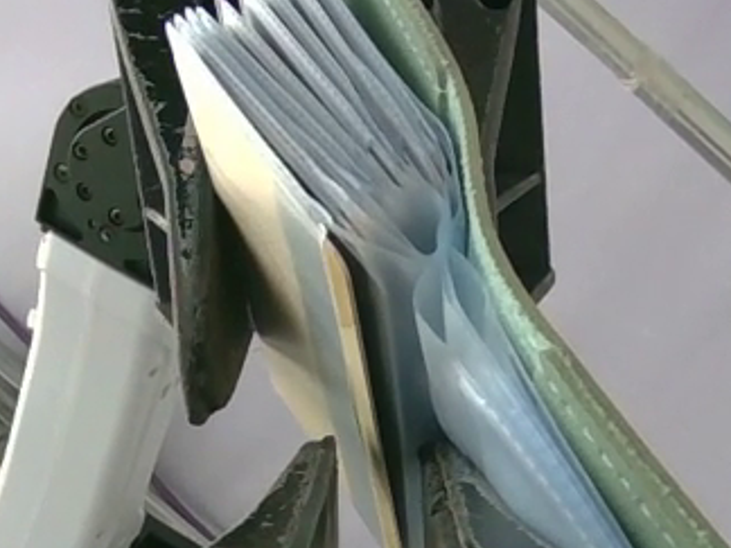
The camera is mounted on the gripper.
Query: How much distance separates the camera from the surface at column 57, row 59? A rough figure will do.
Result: about 29 inches
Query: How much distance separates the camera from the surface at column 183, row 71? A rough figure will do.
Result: about 6 inches
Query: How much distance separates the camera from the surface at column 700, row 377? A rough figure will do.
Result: about 26 inches
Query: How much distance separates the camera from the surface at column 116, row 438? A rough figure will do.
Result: about 15 inches
